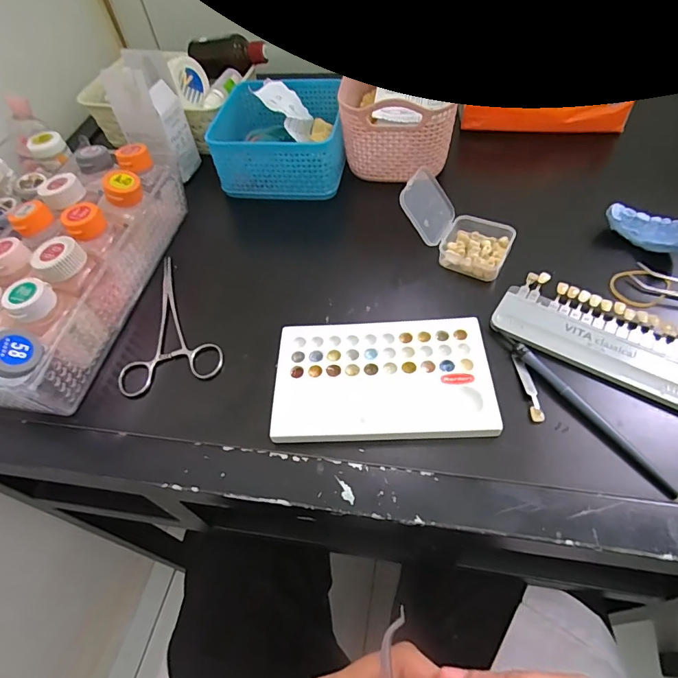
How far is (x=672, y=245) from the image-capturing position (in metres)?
0.35

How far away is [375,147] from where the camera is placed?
422 mm

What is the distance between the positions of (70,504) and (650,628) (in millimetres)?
949

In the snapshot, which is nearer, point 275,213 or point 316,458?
point 316,458

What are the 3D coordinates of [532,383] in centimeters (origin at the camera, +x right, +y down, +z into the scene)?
(13.5, 3.1, 30.4)

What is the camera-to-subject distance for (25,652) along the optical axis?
0.58m

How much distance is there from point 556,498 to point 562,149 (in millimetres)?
416

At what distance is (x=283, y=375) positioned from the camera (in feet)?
1.05

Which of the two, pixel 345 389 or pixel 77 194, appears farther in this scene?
pixel 77 194

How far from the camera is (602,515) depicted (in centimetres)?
25.3

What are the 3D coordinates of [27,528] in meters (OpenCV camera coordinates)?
(-0.433, 0.264, 0.605)

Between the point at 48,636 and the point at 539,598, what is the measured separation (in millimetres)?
666

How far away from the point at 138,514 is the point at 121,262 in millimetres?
279

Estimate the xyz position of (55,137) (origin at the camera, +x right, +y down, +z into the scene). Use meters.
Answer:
(-0.269, -0.191, 0.413)

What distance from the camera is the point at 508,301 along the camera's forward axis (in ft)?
1.14

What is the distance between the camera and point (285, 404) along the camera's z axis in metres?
0.31

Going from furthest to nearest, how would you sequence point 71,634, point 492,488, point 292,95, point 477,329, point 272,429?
1. point 71,634
2. point 292,95
3. point 477,329
4. point 272,429
5. point 492,488

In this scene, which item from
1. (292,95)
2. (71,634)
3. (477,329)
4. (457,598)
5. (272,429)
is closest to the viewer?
(272,429)

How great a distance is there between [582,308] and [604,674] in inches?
10.35

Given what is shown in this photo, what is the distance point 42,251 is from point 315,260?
0.987 ft

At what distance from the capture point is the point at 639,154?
519mm

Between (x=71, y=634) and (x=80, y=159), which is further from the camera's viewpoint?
(x=71, y=634)

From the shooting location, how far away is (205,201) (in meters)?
0.53
